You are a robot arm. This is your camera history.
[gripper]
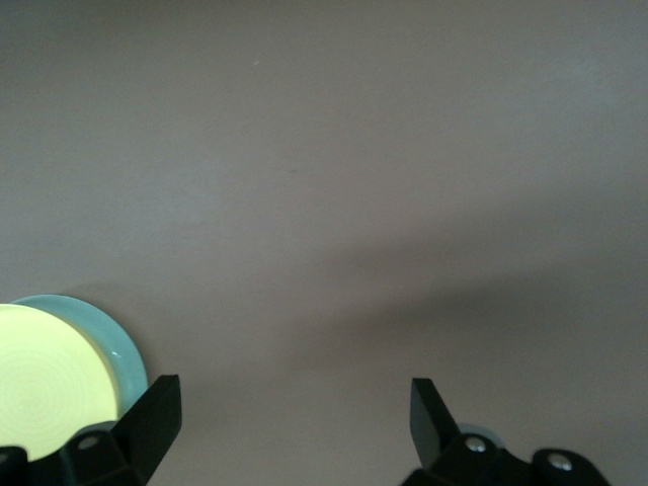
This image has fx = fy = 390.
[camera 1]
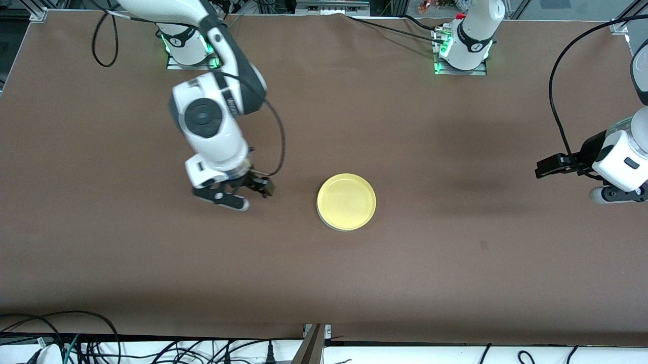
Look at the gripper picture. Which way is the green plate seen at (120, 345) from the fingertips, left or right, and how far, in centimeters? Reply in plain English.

The horizontal offset in the image from the tool tip to the green plate seen at (120, 345) is 17.2 cm to the left.

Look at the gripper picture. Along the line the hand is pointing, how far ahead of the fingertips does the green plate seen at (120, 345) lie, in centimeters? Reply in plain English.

Projected onto the approach axis, the distance from the fingertips to the green plate seen at (120, 345) comes to 18.3 cm.

